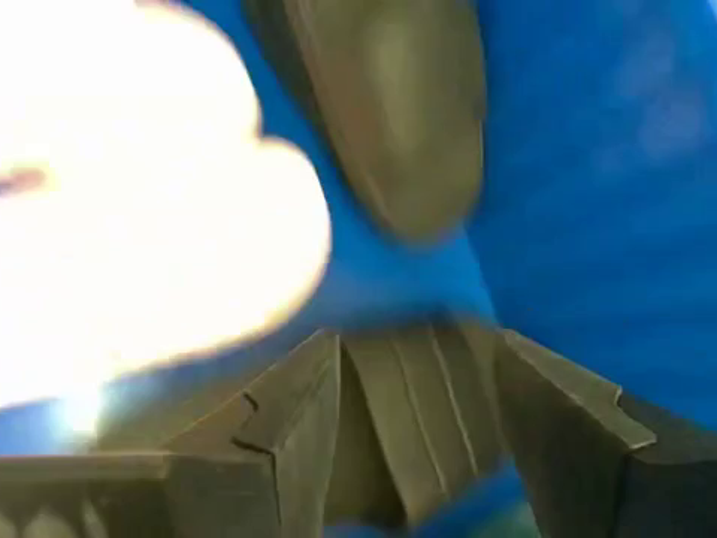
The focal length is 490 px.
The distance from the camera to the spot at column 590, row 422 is 0.067 m.
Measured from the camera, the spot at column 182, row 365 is 0.257 m away.
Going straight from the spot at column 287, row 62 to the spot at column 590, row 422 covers 0.270 m.
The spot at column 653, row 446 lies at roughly 0.059 m from the camera.
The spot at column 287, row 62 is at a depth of 0.285 m.
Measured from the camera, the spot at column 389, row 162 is 0.261 m away.
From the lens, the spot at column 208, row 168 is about 0.254 m away.
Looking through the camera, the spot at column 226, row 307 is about 0.250 m away.
